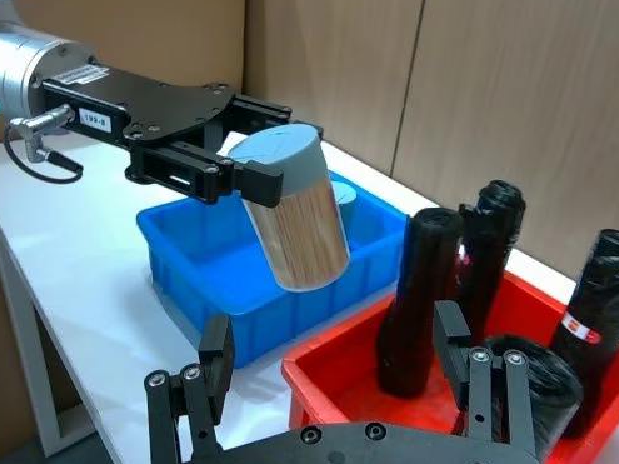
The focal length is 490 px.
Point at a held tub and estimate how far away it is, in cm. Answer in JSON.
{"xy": [296, 204], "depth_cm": 24.8}
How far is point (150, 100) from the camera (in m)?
0.27
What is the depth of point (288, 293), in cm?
40.8
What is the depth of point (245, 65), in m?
0.99
